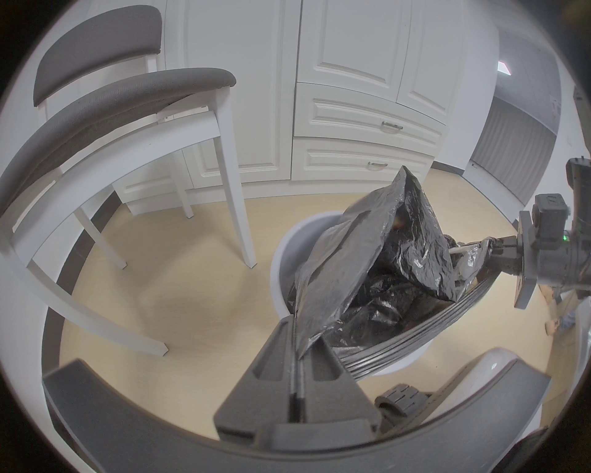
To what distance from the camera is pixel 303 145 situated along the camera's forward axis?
54.0 cm

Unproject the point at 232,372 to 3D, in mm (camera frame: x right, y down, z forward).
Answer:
(-136, 293, 264)

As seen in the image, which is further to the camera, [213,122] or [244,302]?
[244,302]

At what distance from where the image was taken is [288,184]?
663 millimetres

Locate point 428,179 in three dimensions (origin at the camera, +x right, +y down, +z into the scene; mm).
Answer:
(1131, -485, 1069)

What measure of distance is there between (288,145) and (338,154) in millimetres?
206

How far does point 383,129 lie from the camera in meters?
0.512

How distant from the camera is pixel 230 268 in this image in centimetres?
44.0

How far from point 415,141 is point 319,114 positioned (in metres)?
0.485

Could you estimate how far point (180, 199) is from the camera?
1.676ft

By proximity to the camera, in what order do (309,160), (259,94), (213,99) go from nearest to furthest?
(213,99), (259,94), (309,160)

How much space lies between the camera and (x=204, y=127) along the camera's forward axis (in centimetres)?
16.9

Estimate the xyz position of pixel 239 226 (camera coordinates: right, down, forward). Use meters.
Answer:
(-0.118, -0.021, 0.324)

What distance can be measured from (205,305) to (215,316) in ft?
0.140

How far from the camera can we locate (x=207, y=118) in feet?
0.546

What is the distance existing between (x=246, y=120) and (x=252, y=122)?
2.1cm

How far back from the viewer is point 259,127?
18.33 inches

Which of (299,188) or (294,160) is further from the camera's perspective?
(299,188)

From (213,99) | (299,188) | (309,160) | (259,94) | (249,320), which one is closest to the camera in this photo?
(213,99)

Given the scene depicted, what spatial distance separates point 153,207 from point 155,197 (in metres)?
0.064

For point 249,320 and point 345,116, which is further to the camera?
point 345,116

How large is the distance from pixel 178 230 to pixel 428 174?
1914 millimetres

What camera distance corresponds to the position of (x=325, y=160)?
1.976 feet
